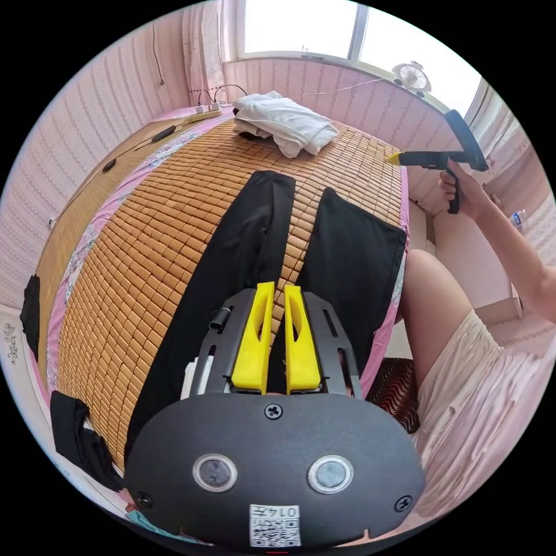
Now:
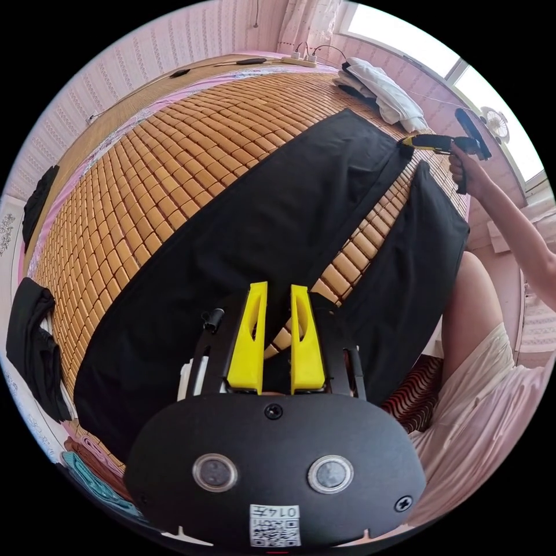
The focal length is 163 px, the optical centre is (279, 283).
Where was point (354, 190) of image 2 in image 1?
[257, 272]
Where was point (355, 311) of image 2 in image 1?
[280, 369]
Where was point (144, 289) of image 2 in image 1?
[152, 389]
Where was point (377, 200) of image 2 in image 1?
[281, 267]
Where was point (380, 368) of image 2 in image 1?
hidden
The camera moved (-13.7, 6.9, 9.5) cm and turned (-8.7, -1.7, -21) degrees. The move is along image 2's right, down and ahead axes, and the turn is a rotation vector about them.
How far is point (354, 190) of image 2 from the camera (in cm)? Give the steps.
In image 1: (257, 272)
Lens distortion: too large to triangulate
Depth by eye ≈ 22.6 cm
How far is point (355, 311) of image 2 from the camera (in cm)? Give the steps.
In image 1: (280, 369)
Lens distortion: too large to triangulate
Depth by eye ≈ 19.7 cm
